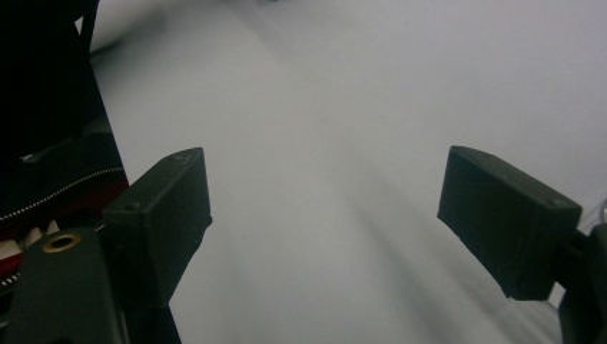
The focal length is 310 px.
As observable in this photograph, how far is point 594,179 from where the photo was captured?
148 mm

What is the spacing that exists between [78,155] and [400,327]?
0.967ft

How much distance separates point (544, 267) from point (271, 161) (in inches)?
6.43

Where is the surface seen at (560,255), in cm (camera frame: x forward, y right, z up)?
(6.8, 5.7, -1.9)

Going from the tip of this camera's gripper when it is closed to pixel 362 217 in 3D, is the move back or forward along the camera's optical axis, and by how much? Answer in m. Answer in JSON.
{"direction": "forward", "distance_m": 0.061}

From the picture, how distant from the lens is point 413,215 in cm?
16.5

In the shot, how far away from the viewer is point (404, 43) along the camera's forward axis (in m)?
0.229

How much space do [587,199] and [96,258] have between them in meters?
0.193

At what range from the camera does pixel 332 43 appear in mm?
252

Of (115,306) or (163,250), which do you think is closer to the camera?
(115,306)

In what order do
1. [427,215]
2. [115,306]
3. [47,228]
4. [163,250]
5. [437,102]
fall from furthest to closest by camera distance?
[47,228] > [437,102] > [427,215] > [163,250] > [115,306]

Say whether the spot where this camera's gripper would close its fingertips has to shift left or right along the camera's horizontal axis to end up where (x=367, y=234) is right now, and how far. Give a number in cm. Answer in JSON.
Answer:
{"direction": "right", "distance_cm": 2.6}

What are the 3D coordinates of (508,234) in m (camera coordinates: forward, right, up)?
(0.076, 0.051, -0.015)

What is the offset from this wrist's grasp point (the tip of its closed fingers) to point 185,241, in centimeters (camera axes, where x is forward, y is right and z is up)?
(-3.0, -4.0, -1.2)

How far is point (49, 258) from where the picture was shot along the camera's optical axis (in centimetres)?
6.1

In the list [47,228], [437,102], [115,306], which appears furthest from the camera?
[47,228]

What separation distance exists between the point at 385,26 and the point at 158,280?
244 millimetres

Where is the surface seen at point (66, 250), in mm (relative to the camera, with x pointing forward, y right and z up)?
(63, -48, -16)

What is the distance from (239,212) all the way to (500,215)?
0.497ft

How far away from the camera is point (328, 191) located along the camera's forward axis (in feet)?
0.616

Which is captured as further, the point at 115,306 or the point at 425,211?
the point at 425,211

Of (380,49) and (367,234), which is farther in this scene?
(380,49)

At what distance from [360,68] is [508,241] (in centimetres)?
18.1

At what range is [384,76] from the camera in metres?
0.219

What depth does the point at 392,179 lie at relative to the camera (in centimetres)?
17.9

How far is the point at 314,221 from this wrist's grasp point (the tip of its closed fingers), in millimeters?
72

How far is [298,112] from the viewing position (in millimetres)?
227
